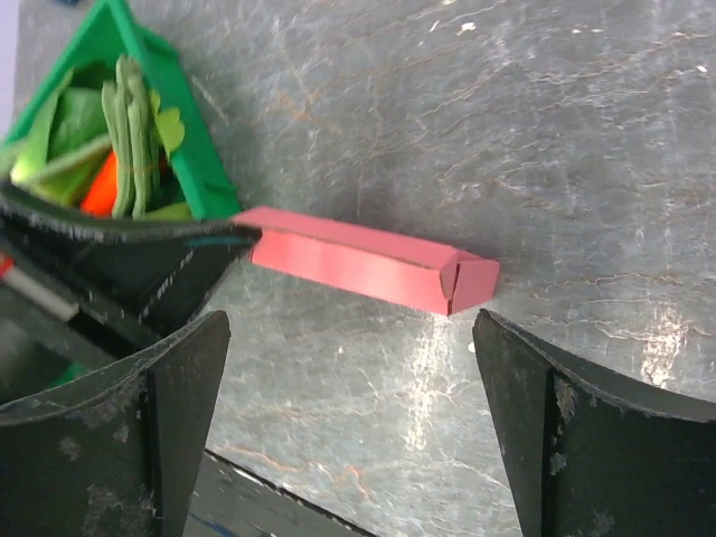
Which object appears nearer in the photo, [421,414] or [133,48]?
[421,414]

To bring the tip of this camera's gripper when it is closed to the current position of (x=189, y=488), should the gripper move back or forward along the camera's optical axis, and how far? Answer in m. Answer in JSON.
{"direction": "back", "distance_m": 0.034}

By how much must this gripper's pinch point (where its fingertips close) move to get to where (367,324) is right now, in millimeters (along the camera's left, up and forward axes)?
(-10, -21, 163)

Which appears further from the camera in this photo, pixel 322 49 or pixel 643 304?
pixel 322 49

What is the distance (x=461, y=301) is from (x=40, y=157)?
1.254ft

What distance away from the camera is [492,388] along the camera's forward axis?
0.133m

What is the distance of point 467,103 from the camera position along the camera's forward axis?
0.909ft

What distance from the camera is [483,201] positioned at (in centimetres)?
27.2

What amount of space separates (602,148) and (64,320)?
0.279 m

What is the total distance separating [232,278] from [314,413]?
0.439 ft

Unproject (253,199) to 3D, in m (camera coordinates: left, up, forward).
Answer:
(0.085, 0.058, 0.364)

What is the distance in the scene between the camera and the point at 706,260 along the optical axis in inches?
8.59

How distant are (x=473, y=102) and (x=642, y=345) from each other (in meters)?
0.171

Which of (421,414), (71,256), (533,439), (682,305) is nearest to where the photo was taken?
(533,439)

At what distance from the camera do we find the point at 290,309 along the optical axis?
0.345m

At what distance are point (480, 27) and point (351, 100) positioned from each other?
97 mm

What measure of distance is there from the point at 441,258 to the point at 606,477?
0.131m

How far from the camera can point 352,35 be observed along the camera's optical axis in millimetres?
317

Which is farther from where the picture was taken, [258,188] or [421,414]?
[258,188]

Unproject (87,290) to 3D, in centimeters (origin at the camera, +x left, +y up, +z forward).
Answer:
(11.5, -0.9, 18.6)

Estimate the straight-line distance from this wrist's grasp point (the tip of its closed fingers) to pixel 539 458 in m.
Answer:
0.071

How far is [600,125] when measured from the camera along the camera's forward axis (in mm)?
241

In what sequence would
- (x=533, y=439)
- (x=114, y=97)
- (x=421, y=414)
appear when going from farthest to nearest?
(x=114, y=97), (x=421, y=414), (x=533, y=439)

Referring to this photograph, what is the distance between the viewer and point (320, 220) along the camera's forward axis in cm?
24.1

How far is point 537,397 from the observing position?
0.330 ft

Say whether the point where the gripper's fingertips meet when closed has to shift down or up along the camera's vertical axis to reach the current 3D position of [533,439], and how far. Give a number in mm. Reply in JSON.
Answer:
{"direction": "down", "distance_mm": 22}

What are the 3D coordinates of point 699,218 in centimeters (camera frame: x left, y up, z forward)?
(-17.4, 2.6, 21.9)
